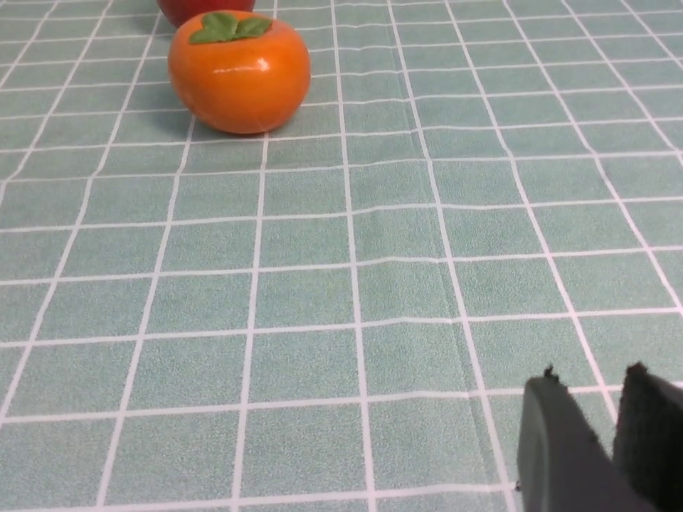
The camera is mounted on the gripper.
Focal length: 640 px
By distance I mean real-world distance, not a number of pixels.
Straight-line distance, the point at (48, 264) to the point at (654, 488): 12 in.
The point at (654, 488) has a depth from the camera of 4 in.
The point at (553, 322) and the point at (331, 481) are 5 in apart.
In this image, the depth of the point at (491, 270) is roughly 12 in.
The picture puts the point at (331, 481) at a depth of 9 in.
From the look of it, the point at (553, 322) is 11 in from the camera.
